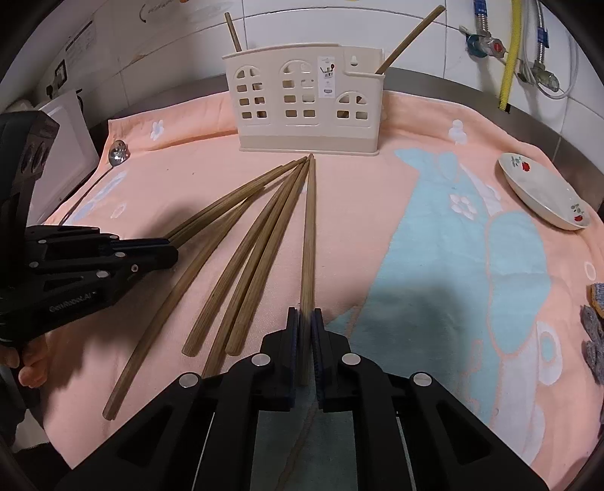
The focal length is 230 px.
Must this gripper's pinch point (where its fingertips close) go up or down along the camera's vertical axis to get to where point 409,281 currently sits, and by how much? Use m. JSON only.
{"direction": "up", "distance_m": 0.020}

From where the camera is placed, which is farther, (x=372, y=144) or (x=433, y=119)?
(x=433, y=119)

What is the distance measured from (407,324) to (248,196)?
17.5cm

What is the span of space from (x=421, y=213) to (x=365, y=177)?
0.243 feet

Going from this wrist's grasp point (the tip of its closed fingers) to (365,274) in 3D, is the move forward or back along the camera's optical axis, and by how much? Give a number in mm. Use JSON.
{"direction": "forward", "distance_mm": 19}

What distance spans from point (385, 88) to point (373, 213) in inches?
9.58

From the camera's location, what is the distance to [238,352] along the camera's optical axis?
11.6 centimetres

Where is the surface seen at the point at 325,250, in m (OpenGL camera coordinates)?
(0.017, 0.005, -0.164)

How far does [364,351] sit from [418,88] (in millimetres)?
372

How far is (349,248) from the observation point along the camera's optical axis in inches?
6.44

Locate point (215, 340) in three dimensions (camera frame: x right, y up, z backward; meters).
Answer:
(-0.049, -0.047, -0.120)

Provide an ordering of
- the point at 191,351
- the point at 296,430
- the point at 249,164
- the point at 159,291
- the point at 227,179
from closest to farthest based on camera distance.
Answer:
1. the point at 296,430
2. the point at 191,351
3. the point at 159,291
4. the point at 227,179
5. the point at 249,164

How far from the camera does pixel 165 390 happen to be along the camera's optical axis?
2.28 inches

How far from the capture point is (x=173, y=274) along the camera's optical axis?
156 mm

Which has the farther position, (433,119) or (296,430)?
(433,119)

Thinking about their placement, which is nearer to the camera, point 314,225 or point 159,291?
point 159,291

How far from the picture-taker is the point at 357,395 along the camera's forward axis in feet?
0.21

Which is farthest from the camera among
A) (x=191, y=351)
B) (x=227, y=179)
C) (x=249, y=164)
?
(x=249, y=164)

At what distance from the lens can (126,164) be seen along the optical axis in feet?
1.17

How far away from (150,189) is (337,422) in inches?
12.62

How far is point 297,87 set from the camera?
0.692 feet

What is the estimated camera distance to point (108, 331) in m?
0.12

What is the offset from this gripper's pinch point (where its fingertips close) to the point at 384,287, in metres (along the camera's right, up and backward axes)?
(0.052, 0.017, -0.011)

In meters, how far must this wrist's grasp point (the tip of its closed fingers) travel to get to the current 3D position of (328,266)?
0.04

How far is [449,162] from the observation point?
25.7 cm

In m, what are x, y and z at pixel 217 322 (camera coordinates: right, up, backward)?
(-0.051, -0.040, -0.130)

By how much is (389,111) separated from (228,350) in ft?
1.22
